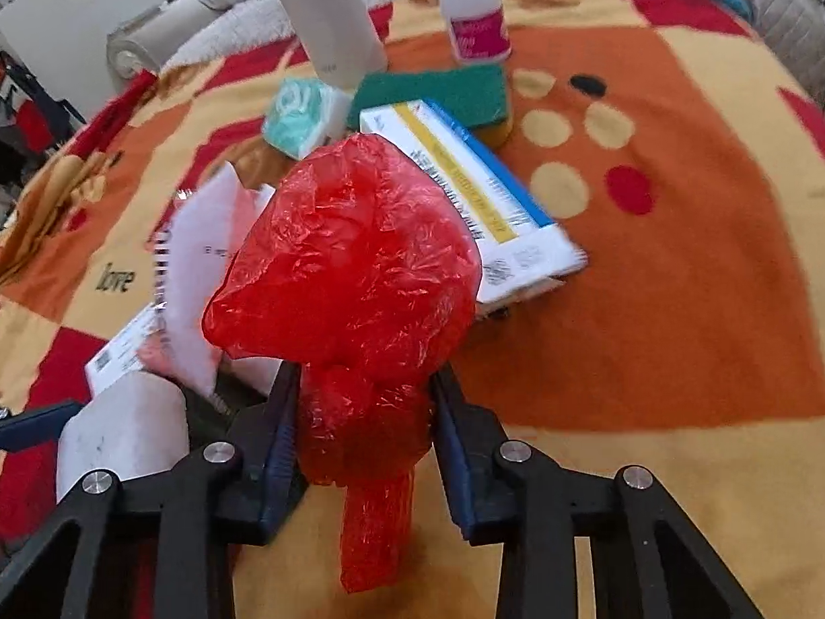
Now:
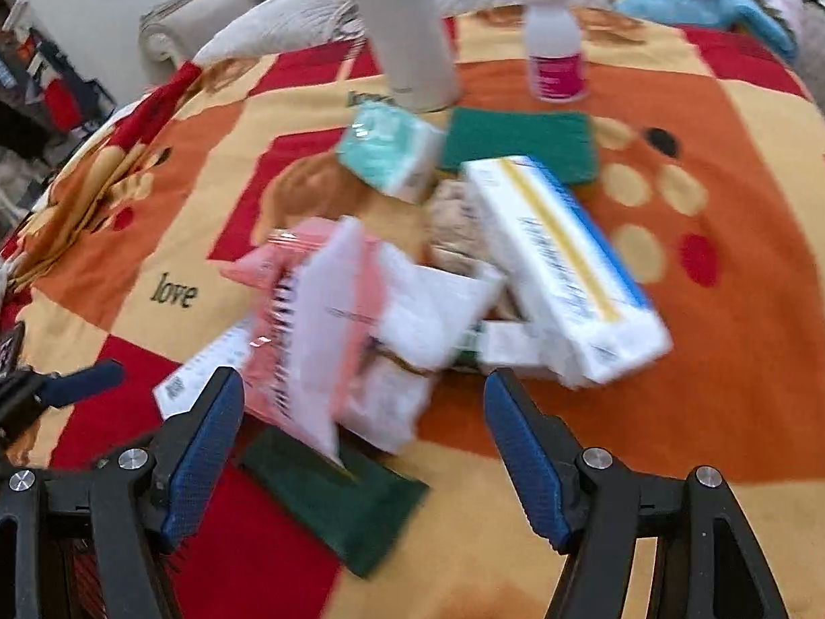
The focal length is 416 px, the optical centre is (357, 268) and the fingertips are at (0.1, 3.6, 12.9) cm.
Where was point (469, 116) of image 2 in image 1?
[378, 79]
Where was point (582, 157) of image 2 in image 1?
[489, 101]
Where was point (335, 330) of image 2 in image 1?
[206, 266]
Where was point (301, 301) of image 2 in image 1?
[178, 246]
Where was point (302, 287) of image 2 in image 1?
[179, 233]
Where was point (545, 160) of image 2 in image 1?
[446, 105]
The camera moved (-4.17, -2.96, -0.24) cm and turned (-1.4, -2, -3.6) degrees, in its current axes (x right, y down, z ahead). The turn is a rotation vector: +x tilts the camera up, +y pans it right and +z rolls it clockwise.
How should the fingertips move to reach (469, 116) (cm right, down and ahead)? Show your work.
Match in image 1: (378, 79)
Lens distortion: too large to triangulate
Estimated depth ≈ 25.6 cm
Right of the camera ≈ 7.4 cm
Down from the camera ≈ -10.1 cm
Offset = (right, down, depth) - fingertips = (7.4, -10.1, 25.6) - (0.1, 3.6, 12.9) = (7.3, -13.7, 12.7) cm
Between the fingers? no
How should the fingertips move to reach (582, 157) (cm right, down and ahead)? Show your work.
Match in image 1: (489, 101)
Lens distortion: too large to triangulate
Estimated depth ≈ 21.0 cm
Right of the camera ≈ 13.1 cm
Down from the camera ≈ -6.5 cm
Offset = (right, down, depth) - fingertips = (13.1, -6.5, 21.0) - (0.1, 3.6, 12.9) = (13.0, -10.1, 8.1) cm
Between the fingers? no
